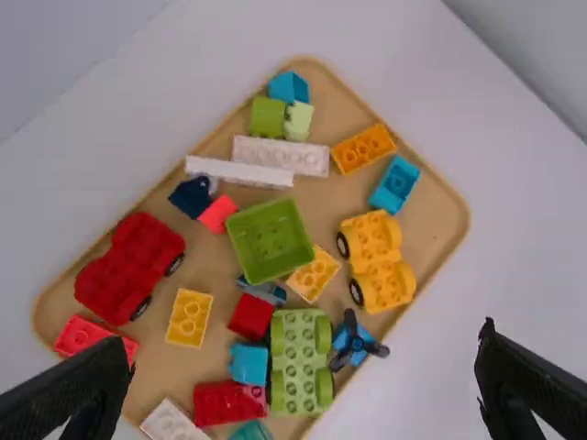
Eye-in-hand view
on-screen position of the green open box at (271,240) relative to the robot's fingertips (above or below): above
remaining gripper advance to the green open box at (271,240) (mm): 226
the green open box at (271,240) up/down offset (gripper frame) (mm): down: 90
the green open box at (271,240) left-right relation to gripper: left
